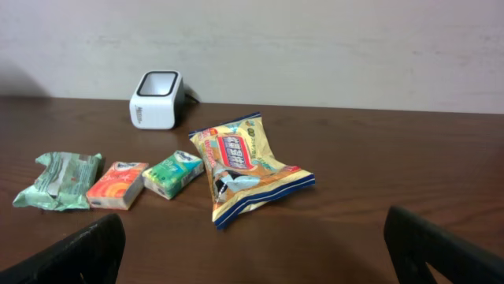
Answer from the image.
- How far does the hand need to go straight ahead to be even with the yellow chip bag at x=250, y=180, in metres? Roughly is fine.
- Looks like 0.18 metres.
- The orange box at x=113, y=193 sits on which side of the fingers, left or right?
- The orange box at x=113, y=193? left.
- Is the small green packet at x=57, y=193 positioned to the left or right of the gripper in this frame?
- Going by the photo, left.
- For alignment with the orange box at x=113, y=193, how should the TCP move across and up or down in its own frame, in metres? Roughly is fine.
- The sideways and vertical offset from the gripper's axis to the orange box at x=113, y=193 is 0.17 metres to the left and 0.12 metres down.
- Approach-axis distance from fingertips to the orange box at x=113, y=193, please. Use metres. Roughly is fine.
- About 0.19 metres, forward only.
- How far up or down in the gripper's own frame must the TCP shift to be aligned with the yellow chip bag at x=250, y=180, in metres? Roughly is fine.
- The up/down offset of the yellow chip bag at x=250, y=180 from the tool axis, in the end effector's frame, is 0.09 metres down.
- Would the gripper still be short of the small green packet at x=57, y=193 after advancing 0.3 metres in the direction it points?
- No.
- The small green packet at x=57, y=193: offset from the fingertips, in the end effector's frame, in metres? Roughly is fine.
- The gripper should go 0.23 metres to the left, 0.11 metres down and 0.18 metres forward.
